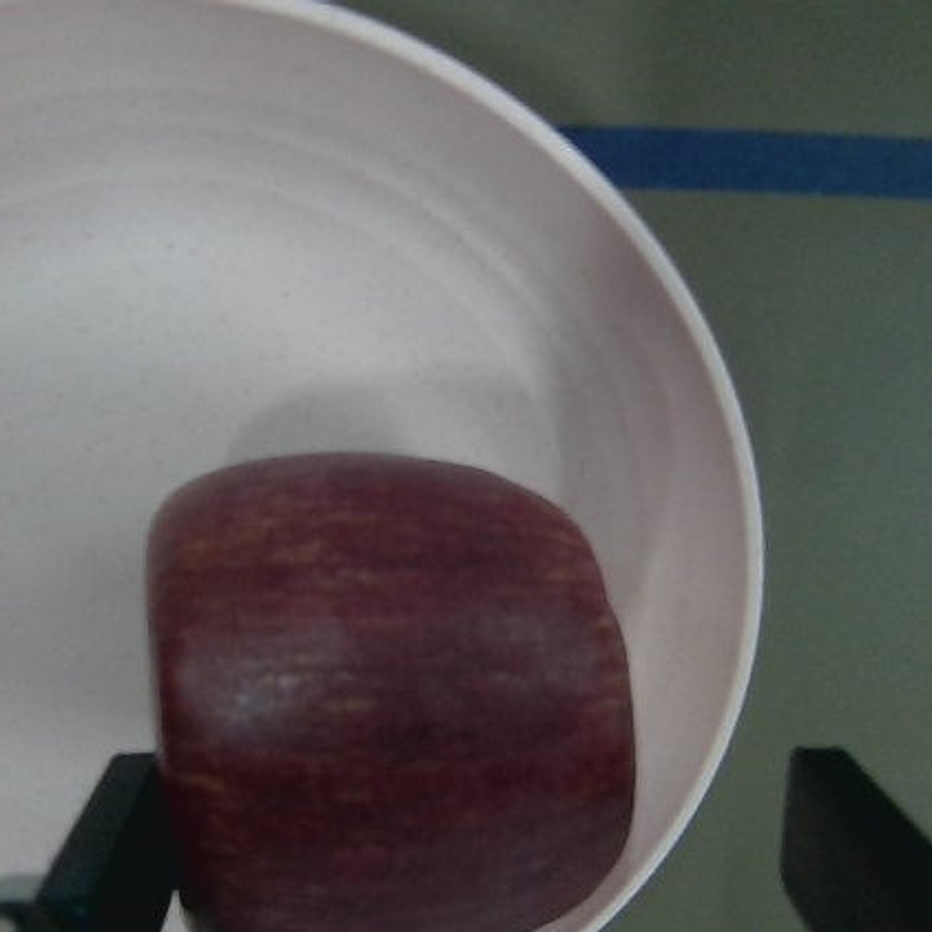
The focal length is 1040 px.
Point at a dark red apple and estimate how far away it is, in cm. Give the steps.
Location: (395, 720)
Endpoints: (160, 731), (628, 692)
Size in the image = √((628 - 160)² + (731 - 692)²) = 470 px
Actual size ≈ 6.0 cm
Depth = focal length · actual size / size in the image = 1040 · 6.0 / 470 = 13.3 cm
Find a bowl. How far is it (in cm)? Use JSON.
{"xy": [25, 264], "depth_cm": 16.8}
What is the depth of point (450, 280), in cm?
17.1
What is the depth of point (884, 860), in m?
0.113
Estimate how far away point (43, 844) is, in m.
0.207
